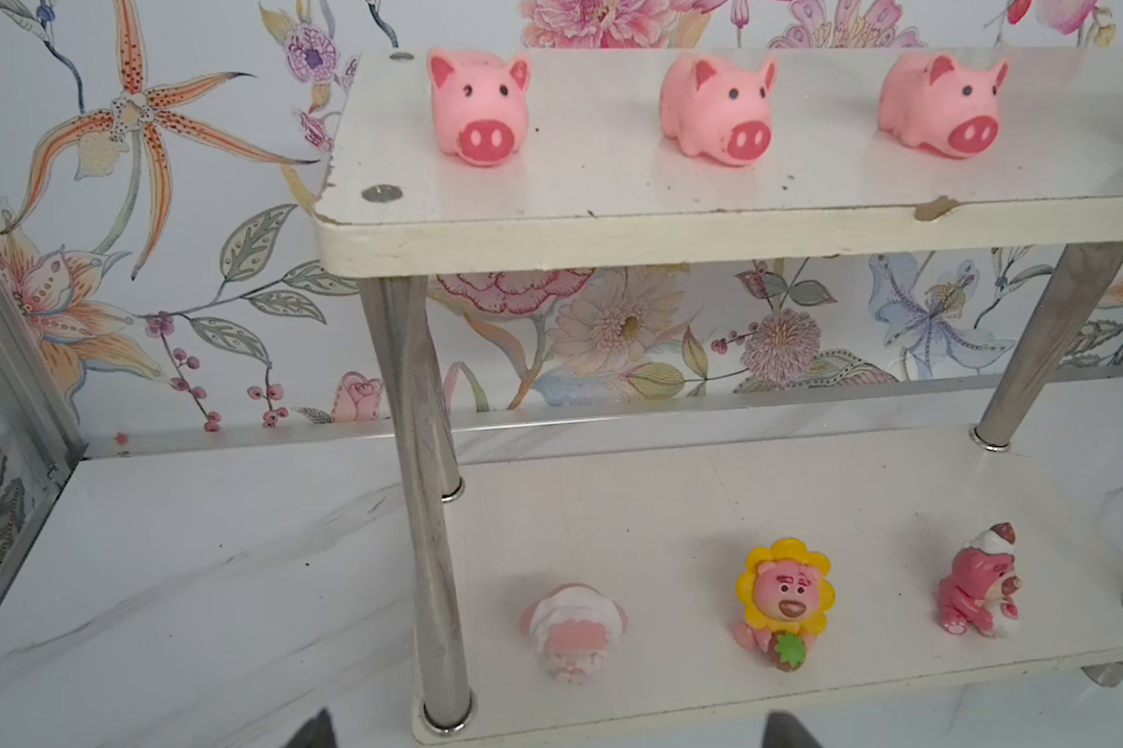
In a re-render with exponential distance fog, which would show weaker contrast, the pink pig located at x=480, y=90 or the whitish round-headed figurine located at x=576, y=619?
Answer: the whitish round-headed figurine
Suppose a radar at the camera lens pinged once. Would the echo off the pink pig arrive before the echo off the whitish round-headed figurine?
Answer: yes
